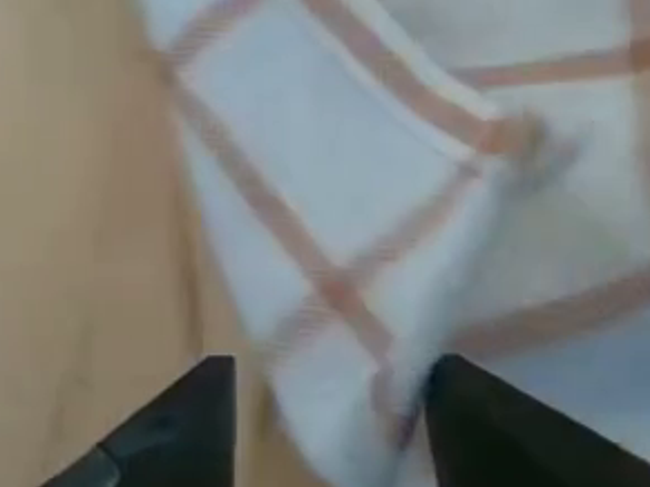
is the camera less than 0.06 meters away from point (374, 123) no
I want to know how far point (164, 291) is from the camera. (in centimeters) about 16 centimeters
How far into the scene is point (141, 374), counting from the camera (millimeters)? about 154 millimeters
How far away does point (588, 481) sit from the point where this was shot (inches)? about 3 inches
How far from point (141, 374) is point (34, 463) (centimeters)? about 3 centimeters
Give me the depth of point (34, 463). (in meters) about 0.15 meters
